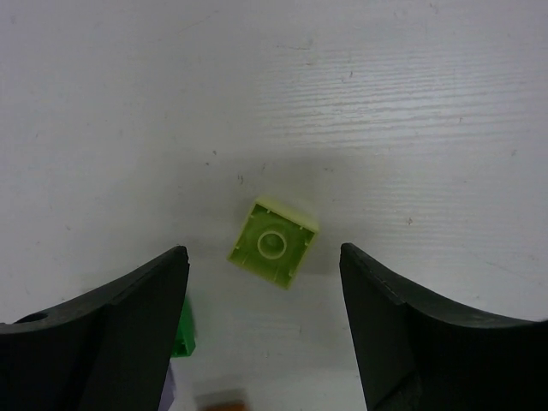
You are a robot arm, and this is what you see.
I want to know how far the square yellow-green brick seen at (278,235) is from the camera. Answer: About 15.0 cm.
distance left right from fingers to the green brick seen at (185,344)? Answer: Left 4.3 cm.
Sideways move to line up with the square yellow-green brick seen at (278,235), please. Answer: Right 0.7 cm.
